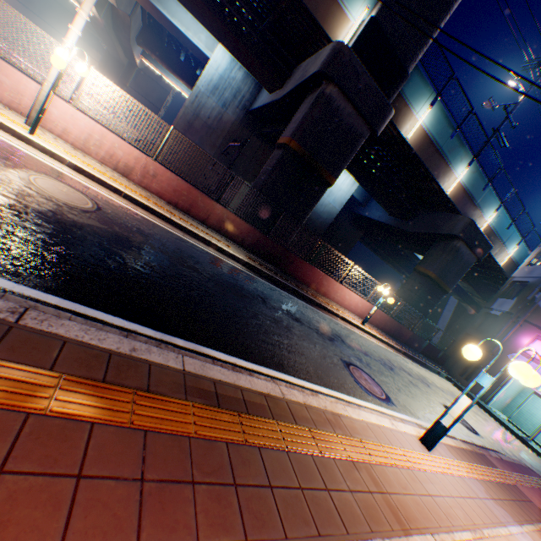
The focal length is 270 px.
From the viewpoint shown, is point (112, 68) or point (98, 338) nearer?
point (98, 338)

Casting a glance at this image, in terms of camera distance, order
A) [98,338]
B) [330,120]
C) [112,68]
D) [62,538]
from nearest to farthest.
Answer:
[62,538]
[98,338]
[330,120]
[112,68]

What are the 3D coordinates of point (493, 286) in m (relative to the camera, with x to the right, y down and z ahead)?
(23.58, 1.75, 28.64)

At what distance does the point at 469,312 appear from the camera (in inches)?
1690

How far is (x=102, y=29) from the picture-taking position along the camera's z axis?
22141mm

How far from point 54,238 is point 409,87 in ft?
54.0

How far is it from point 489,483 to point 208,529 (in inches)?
251

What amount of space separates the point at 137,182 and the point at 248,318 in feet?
22.2

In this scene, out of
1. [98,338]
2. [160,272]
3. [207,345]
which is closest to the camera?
[98,338]

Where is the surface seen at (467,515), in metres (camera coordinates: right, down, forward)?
(2.64, 3.29, 3.64)

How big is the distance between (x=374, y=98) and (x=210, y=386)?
14.2 meters

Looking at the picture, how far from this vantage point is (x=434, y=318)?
4859 centimetres

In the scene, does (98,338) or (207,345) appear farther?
(207,345)

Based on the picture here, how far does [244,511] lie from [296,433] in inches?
45.5

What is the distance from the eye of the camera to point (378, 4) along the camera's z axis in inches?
444

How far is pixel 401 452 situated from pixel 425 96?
16.6 meters

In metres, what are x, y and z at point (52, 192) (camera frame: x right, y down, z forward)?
(-4.06, -1.46, 5.04)

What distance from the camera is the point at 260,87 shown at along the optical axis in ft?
62.8

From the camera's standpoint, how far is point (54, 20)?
36562 millimetres

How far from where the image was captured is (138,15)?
21484 mm

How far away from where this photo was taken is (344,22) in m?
11.5

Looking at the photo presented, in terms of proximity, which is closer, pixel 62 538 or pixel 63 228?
pixel 62 538

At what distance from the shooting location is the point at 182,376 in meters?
2.60
